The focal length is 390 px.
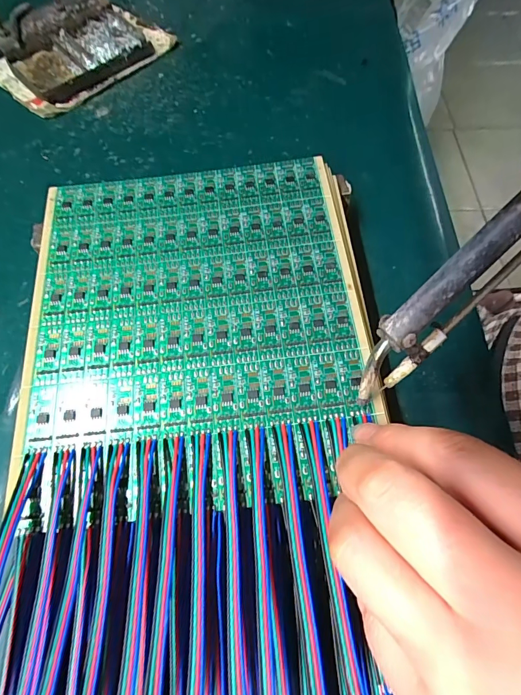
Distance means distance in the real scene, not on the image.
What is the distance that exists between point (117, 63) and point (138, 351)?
31.1cm

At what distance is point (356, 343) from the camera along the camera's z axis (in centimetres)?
18.7

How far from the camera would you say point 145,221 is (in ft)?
0.744

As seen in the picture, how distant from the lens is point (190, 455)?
167mm

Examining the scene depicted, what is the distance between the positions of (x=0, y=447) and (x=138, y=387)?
96mm

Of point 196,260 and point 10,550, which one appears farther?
point 196,260

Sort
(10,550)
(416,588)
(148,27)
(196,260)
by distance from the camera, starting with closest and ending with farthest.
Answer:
(416,588)
(10,550)
(196,260)
(148,27)

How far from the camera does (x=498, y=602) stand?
0.082 metres

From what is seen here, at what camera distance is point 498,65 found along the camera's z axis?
1902mm

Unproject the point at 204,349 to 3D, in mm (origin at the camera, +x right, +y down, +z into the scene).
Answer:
(-27, 2, 189)

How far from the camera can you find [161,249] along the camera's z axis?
0.711 ft

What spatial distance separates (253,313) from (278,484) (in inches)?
3.28

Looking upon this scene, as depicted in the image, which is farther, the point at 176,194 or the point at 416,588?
the point at 176,194

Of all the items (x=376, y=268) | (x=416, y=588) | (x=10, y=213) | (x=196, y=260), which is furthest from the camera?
(x=10, y=213)

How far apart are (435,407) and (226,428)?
115 mm

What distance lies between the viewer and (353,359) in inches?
7.21

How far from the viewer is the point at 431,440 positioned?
120 millimetres

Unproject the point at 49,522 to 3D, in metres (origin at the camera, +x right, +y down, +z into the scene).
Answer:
(-0.087, 0.072, 0.155)

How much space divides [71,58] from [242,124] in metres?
0.172

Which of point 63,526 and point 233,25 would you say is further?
point 233,25

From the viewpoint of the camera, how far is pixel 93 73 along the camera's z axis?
0.356 m

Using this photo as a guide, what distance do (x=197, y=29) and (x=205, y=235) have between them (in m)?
0.305

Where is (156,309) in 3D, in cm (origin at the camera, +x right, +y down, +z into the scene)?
(-5.3, -1.8, 19.9)
